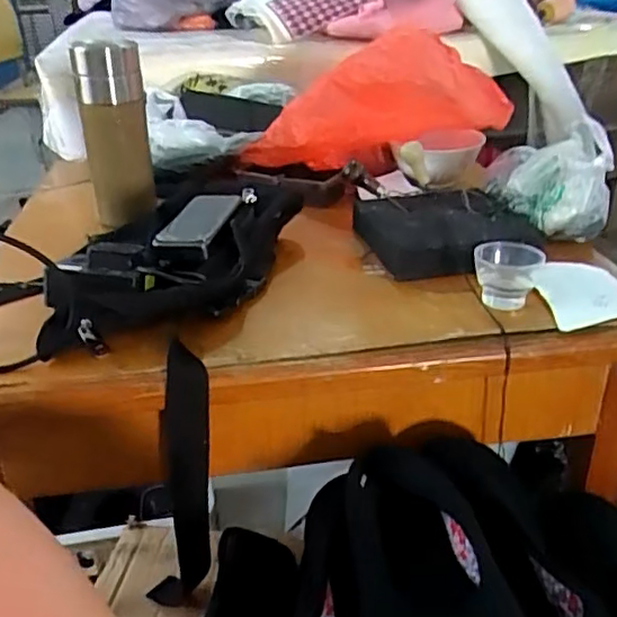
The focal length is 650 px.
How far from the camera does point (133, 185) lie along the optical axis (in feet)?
2.41

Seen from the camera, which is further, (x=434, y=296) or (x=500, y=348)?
(x=434, y=296)

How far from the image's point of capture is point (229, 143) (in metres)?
0.82

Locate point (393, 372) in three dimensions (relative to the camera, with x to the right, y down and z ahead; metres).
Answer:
(0.066, 0.049, 0.500)

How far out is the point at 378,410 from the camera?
1.748ft

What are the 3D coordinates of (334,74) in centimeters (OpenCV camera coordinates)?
(3.0, -26.9, 74.7)

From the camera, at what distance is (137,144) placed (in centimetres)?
69.9

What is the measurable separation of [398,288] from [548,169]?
0.21 meters

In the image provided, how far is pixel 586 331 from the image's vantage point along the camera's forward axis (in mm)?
519

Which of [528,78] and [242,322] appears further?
[528,78]

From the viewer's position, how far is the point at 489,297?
0.55m

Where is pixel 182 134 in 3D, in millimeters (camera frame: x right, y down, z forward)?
(-159, -220, 822)

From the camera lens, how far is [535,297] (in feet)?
1.78

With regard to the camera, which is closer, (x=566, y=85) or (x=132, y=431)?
(x=132, y=431)

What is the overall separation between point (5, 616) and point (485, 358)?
1.190 ft

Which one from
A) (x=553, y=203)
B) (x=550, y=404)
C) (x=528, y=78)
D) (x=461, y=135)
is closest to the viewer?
(x=550, y=404)

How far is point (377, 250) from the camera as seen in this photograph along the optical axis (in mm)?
621

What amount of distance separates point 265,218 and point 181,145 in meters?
0.25

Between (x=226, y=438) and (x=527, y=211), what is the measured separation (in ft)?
1.25

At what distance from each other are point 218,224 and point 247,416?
188 mm

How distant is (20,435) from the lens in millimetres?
485

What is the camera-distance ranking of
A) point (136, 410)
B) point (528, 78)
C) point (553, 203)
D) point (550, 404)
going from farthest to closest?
1. point (528, 78)
2. point (553, 203)
3. point (550, 404)
4. point (136, 410)

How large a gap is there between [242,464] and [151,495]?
38.8 centimetres
